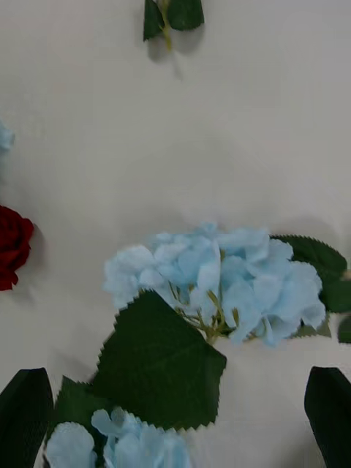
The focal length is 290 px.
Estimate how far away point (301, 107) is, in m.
0.247
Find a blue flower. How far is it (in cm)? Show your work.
Pixel: (67, 444)
Endpoints: (47, 445), (93, 445)
Apparent size = 93 - 47 = 46 px
Actual size ≈ 4.0 cm
Distance = focal length × actual size / apparent size = 290 × 4.0 / 46 = 25.2 cm
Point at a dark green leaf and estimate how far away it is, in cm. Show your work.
Pixel: (180, 15)
Endpoints: (167, 15), (202, 15)
Apparent size = 202 - 167 = 35 px
Actual size ≈ 3.1 cm
Distance = focal length × actual size / apparent size = 290 × 3.1 / 35 = 25.7 cm
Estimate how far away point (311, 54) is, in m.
0.242
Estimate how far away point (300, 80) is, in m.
0.246
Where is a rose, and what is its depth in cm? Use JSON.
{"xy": [14, 235], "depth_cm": 27.3}
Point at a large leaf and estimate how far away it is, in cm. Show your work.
Pixel: (153, 363)
Endpoints: (139, 416), (190, 325)
Apparent size = √((190 - 139)² + (416 - 325)²) = 104 px
Actual size ≈ 6.3 cm
Distance = focal length × actual size / apparent size = 290 × 6.3 / 104 = 17.6 cm
